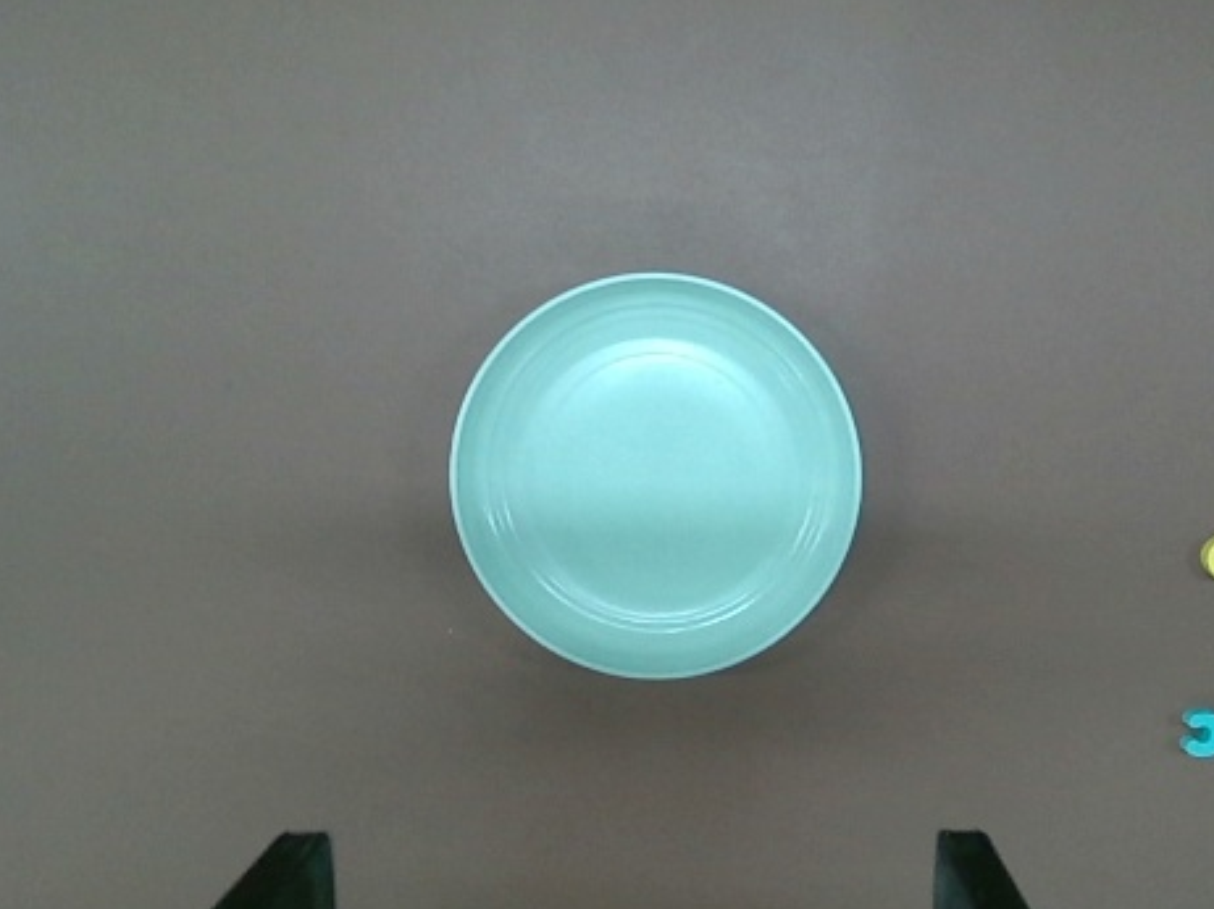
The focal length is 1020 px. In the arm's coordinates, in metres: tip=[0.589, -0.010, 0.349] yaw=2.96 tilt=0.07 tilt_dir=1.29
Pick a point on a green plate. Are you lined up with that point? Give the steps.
Green plate: pixel (655, 463)
Spot straight below the gripper: (685, 485)
Error right in the image ~ -0.014 m
Error up in the image ~ 0.012 m
Image right, in the arm's axes = (cos(yaw), sin(yaw)) = (cos(2.96), sin(2.96)) = (-0.984, 0.181)
Image up, in the arm's axes = (-sin(yaw), cos(yaw)) = (-0.181, -0.984)
Move = error right * image right + error up * image up = -0.014 * (-0.984, 0.181) + 0.012 * (-0.181, -0.984) = (0.012, -0.014) m
New position = tip + move = (0.589, -0.010) + (0.012, -0.014) = (0.601, -0.024) m
Length of the move = sqrt(0.012**2 + (-0.014)**2) = 0.018 m
Lined up (within 0.02 m)? 0.018 < 0.02, so yes
